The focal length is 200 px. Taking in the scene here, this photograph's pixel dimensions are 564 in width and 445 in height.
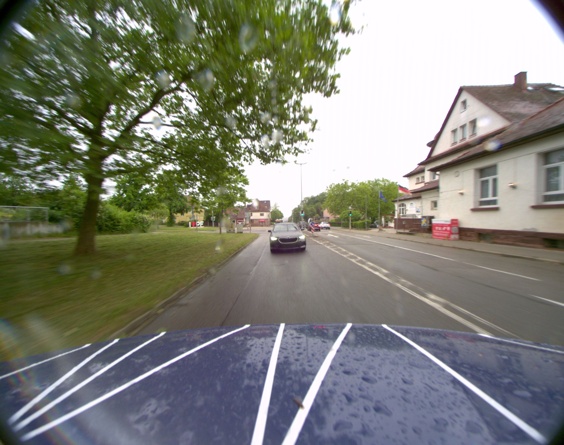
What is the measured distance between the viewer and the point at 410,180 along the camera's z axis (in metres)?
30.7

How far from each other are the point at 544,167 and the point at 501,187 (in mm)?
1700

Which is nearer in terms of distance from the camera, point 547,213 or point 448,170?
point 547,213

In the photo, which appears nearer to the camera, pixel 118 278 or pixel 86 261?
pixel 118 278

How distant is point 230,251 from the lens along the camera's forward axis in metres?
10.6

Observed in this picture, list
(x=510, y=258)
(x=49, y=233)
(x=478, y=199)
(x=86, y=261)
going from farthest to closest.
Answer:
1. (x=49, y=233)
2. (x=478, y=199)
3. (x=510, y=258)
4. (x=86, y=261)

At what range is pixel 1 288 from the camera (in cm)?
435

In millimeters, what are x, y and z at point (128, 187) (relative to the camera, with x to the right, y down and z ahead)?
(-24609, -5955, 31498)

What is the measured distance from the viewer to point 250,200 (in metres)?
22.5

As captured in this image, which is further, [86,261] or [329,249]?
[329,249]

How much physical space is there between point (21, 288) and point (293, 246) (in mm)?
9013

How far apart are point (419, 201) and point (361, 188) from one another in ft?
58.4

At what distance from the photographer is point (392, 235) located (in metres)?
20.0

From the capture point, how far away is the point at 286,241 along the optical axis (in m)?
10.6

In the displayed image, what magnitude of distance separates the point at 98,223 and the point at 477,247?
27231 mm

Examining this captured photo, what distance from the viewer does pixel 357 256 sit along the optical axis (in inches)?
333

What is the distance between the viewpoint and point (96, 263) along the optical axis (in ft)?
22.2

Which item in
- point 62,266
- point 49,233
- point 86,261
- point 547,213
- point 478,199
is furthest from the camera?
point 49,233

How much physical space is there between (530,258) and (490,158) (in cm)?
647

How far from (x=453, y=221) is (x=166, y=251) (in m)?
17.5

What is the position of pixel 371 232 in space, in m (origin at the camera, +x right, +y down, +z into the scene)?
(11.10, 1.00, 24.98)

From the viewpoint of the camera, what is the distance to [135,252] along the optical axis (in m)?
9.04

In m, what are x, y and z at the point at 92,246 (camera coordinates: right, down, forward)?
(-6.73, 0.76, 6.97)
